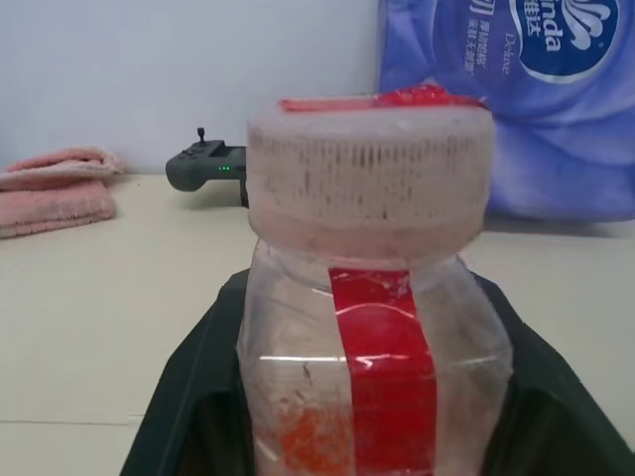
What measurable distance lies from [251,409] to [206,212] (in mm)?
376

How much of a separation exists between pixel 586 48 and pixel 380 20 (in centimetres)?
18.3

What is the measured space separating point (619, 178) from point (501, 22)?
0.172 meters

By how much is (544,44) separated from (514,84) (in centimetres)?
4.3

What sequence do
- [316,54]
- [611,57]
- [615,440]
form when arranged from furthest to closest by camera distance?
[316,54], [611,57], [615,440]

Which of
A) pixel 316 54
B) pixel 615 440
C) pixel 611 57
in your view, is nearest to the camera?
pixel 615 440

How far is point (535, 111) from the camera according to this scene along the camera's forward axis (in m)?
0.341

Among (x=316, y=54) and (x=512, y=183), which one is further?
(x=316, y=54)

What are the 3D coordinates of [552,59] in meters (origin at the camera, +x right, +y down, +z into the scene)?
(0.205, -0.158, 0.339)

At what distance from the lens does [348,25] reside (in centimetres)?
44.4

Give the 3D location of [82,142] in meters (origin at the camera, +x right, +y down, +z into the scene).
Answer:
(-0.304, -0.126, 0.503)

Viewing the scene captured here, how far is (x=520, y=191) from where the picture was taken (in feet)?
1.143

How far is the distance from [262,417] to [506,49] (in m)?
0.385

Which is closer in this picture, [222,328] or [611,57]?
[222,328]

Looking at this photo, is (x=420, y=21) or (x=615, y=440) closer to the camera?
(x=615, y=440)

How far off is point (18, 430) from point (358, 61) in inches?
17.69

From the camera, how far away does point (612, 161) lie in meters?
0.336

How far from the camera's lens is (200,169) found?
39.2 cm

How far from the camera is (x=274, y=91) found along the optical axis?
47.9cm

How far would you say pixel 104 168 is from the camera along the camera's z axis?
0.465 meters

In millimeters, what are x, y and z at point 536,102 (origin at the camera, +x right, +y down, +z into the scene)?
(192, -120, 341)

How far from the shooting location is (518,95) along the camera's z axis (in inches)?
13.48

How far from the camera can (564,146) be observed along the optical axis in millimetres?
340
